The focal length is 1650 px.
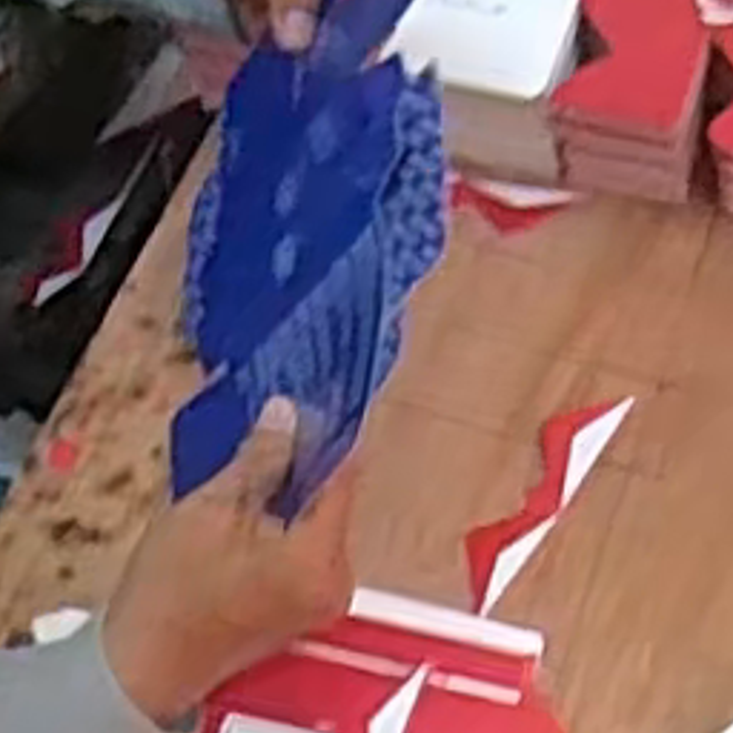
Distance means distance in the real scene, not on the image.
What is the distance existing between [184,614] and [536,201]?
1.014ft

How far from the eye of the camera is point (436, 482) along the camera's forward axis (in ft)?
2.42

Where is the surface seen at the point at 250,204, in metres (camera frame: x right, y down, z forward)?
(-0.049, -0.070, 0.711)

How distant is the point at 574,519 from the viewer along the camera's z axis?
28.39 inches

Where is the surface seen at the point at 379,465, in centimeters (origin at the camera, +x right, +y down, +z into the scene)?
(0.6, 4.4, 74.3)

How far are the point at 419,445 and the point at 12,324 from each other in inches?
11.00

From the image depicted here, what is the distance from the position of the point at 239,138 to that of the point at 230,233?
4.7cm

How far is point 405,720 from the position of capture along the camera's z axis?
0.67 metres

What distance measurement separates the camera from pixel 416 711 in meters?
0.67

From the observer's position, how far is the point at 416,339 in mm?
781

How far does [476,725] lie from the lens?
2.183 ft

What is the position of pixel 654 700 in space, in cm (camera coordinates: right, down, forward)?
(11.8, 13.7, 67.5)

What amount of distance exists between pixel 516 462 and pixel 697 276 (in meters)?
0.13

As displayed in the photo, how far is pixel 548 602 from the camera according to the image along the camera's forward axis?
2.306 feet

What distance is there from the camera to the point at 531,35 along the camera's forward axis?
2.498ft

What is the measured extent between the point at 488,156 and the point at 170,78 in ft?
0.83

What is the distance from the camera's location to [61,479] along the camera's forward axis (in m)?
0.77
